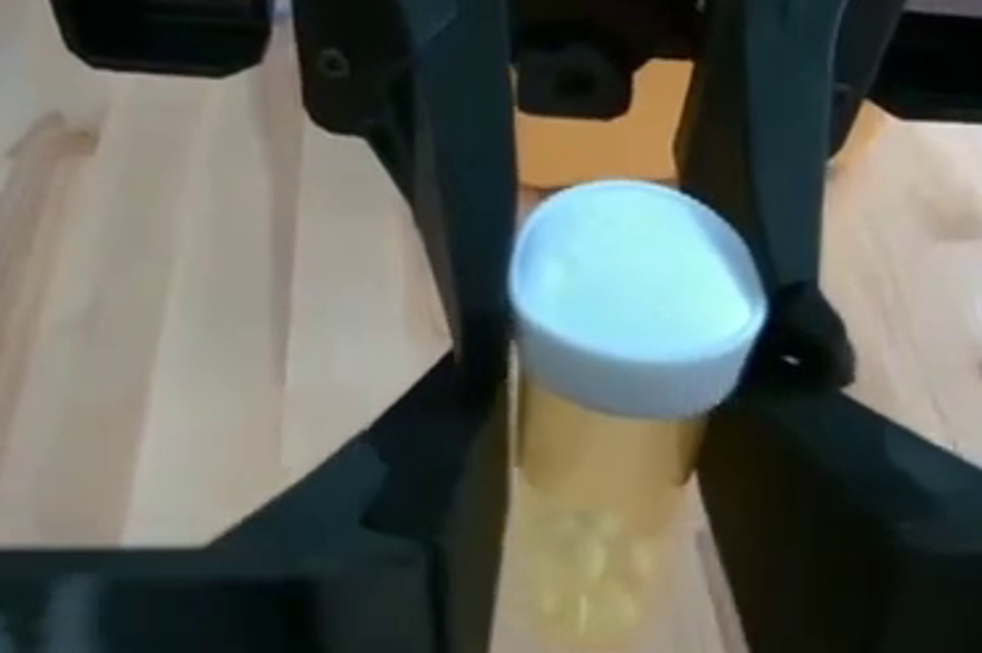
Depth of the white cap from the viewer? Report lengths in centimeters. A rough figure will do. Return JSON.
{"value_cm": 8}
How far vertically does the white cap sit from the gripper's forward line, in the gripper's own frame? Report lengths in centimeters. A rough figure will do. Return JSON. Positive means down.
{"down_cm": -2}
